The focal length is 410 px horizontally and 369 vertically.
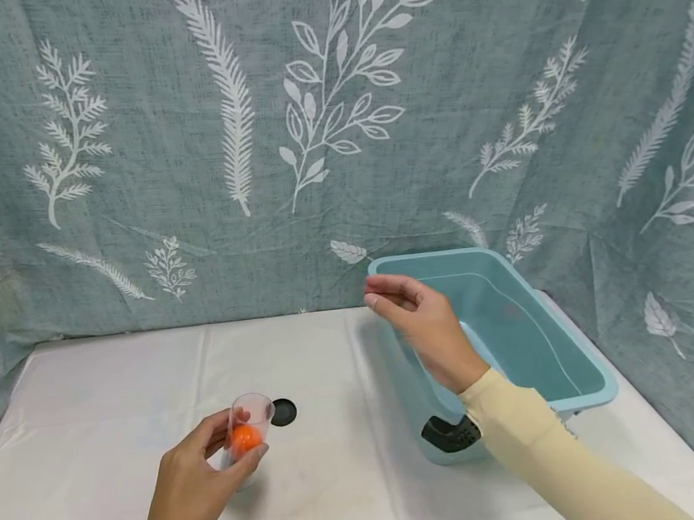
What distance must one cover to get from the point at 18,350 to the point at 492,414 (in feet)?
2.384

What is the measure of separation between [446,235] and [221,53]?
1.587 feet

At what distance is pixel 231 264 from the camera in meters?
0.662

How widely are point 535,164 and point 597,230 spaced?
0.189m

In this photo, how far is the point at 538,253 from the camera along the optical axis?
819mm

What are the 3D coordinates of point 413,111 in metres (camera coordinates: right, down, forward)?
(0.090, -0.229, 0.568)

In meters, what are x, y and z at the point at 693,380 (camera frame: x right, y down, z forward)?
(0.495, 0.191, 0.615)

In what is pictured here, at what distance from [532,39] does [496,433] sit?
526 mm

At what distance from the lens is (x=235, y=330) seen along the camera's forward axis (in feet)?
2.489

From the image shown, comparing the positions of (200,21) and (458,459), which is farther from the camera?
(458,459)

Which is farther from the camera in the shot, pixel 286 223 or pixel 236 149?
pixel 286 223

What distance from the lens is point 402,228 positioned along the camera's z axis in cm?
71.0

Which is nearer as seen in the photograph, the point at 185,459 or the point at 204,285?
the point at 185,459

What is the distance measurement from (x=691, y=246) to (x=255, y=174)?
600mm

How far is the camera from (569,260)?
31.86 inches

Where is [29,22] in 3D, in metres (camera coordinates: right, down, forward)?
(-0.333, -0.276, 0.408)

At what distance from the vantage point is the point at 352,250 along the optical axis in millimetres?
718

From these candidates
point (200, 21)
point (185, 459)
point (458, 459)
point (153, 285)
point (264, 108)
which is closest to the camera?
point (185, 459)

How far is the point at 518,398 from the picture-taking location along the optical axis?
15.04 inches

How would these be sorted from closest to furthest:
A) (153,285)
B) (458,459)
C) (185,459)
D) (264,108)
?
(185,459) < (264,108) < (458,459) < (153,285)

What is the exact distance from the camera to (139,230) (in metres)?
0.584

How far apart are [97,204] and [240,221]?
19.7cm

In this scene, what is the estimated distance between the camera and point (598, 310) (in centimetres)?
74.3
